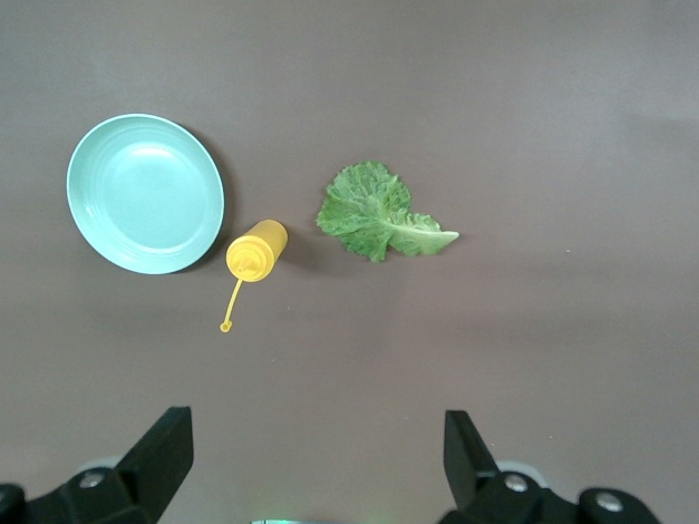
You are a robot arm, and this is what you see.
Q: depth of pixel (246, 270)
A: Around 0.423 metres.
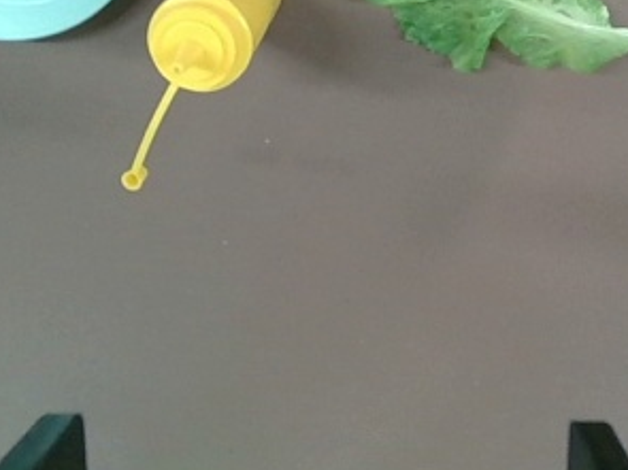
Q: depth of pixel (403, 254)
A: Around 0.572 metres.
